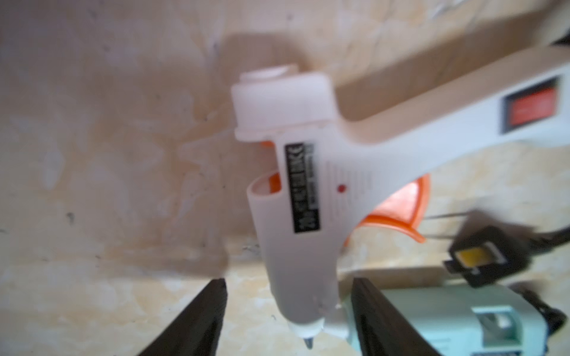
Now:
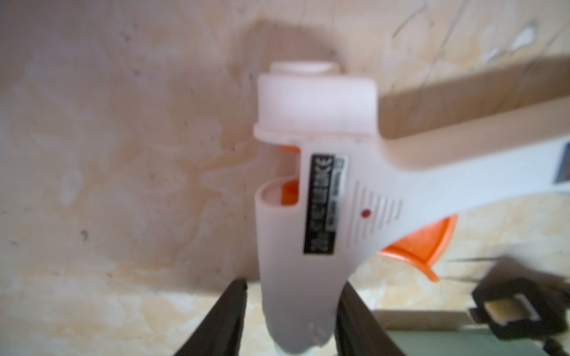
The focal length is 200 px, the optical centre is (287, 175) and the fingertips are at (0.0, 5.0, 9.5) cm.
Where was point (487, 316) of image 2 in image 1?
[458, 264]
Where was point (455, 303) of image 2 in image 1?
[433, 260]
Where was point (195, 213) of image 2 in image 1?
[175, 187]
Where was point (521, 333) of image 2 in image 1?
[490, 277]
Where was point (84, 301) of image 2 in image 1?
[76, 287]
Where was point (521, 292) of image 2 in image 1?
[489, 240]
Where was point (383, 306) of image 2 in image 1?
[365, 266]
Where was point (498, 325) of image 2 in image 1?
[472, 273]
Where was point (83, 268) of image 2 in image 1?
[72, 252]
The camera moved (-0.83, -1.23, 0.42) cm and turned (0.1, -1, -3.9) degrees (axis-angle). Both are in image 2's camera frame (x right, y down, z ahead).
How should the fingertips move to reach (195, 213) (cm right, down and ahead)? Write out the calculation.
Same point in image 1: (175, 187)
Lens distortion: small
Corrected for the turn = (175, 187) rotated by (-0.1, 1, 3.9) degrees = (179, 180)
Disparity in y = 180 - 213 = -33 px
Pixels from centre = 180 - 175 = 5 px
Depth = (focal length × move down - pixels from centre × move ahead) / disparity = (200 × (-1.23) - 5 × 0.42) / (-33) = (-246 - 2.1) / (-33) = -248.1 / (-33) = 7.5 cm
Right of the camera = (x - centre x) × depth / focal length = (195 - 287) × 7.5 / 200 = -3.5 cm
Down from the camera = (y - centre y) × depth / focal length = (213 - 175) × 7.5 / 200 = 1.4 cm
From the fingertips = (right, down, depth) - fingertips = (-3.5, 1.4, 7.5) - (0.0, 5.0, 9.5) = (-3.5, -3.6, -2.0) cm
Between the fingers? no
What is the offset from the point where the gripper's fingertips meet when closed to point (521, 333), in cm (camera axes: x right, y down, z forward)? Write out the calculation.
Same point in image 1: (490, 277)
Lens distortion: small
Corrected for the turn = (490, 277) rotated by (-0.1, 1, 3.9) degrees = (490, 293)
Disparity in y = 293 - 333 = -40 px
Pixels from centre = 293 - 175 = 118 px
Depth = (focal length × move down - pixels from centre × move ahead) / disparity = (200 × (-1.23) - 118 × 0.42) / (-40) = (-246 - 49.56) / (-40) = -295.56 / (-40) = 7.4 cm
Right of the camera ≈ 8.7 cm
Down from the camera ≈ 5.5 cm
From the fingertips = (right, down, depth) - fingertips = (8.7, 5.5, 7.4) - (0.0, 5.0, 9.5) = (8.7, 0.5, -2.1) cm
Between the fingers? no
